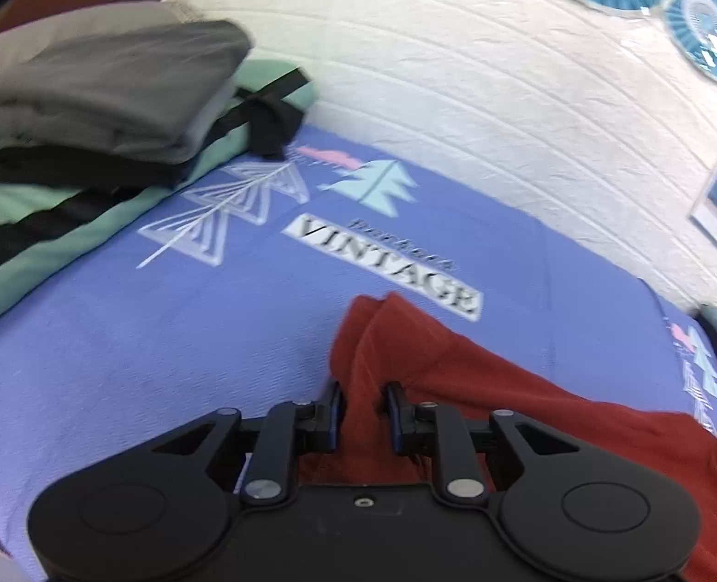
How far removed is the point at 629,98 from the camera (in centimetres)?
33.6

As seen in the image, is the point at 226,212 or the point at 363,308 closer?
the point at 363,308

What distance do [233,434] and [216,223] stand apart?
21.1 cm

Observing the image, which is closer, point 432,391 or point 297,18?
point 432,391

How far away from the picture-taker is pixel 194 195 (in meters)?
0.278

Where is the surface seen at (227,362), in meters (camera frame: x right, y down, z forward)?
(-0.071, 0.038, 0.174)

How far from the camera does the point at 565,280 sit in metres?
0.345

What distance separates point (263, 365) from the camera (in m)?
0.179

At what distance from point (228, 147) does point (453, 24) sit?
368 mm

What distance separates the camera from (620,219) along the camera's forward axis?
44.6 centimetres

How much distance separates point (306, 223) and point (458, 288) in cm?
13.7

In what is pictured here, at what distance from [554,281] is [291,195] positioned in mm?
287

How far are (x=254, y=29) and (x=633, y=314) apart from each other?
74.4cm

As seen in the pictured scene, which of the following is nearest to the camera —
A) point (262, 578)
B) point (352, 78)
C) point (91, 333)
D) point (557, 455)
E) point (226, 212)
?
point (262, 578)

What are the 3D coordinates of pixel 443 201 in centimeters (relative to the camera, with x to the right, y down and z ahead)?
(10.2, -10.9, 39.8)

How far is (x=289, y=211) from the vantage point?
0.291 metres

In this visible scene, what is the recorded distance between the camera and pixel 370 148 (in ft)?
1.580

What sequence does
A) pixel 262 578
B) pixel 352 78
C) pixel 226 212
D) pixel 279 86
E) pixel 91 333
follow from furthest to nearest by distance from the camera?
pixel 352 78, pixel 279 86, pixel 226 212, pixel 91 333, pixel 262 578

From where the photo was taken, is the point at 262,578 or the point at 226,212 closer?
the point at 262,578

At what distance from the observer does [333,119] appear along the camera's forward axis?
530mm

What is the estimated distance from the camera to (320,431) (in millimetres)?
96

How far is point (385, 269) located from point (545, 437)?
197mm

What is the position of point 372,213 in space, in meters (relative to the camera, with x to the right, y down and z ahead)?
(0.014, -0.075, 0.326)
